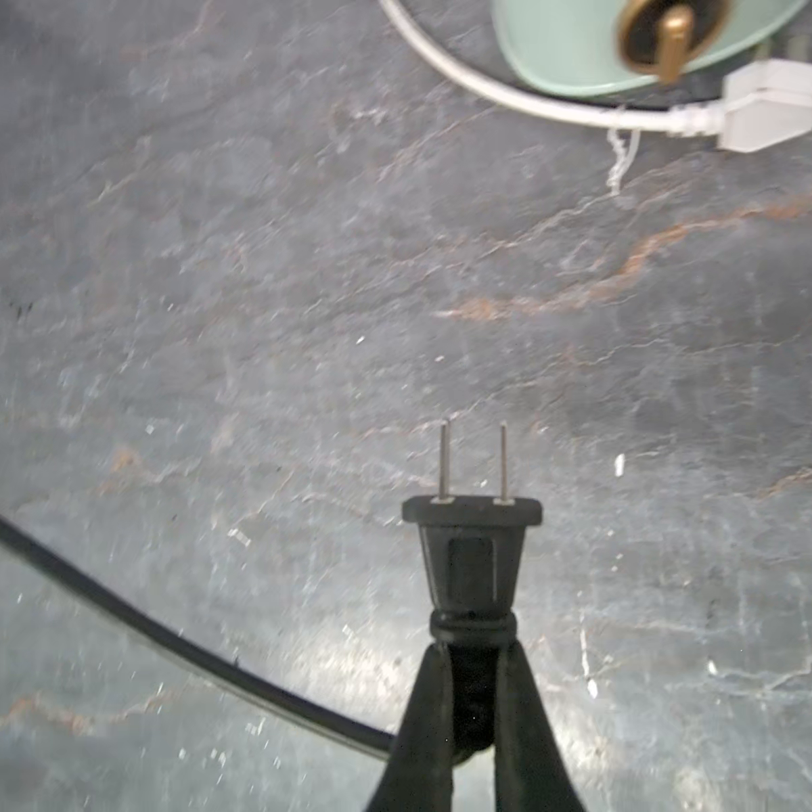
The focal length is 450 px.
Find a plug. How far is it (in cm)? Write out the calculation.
Position in the image: (777, 91)
Endpoints: (755, 59), (784, 140)
Span in the image = √((784 − 755)² + (140 − 59)²) = 86 px
Real span ≈ 3.2 cm
Distance = focal length × real span / span in the image = 450 × 3.2 / 86 = 16.7 cm
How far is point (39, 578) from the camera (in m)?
0.295
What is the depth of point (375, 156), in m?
0.253
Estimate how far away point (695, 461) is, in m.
0.193
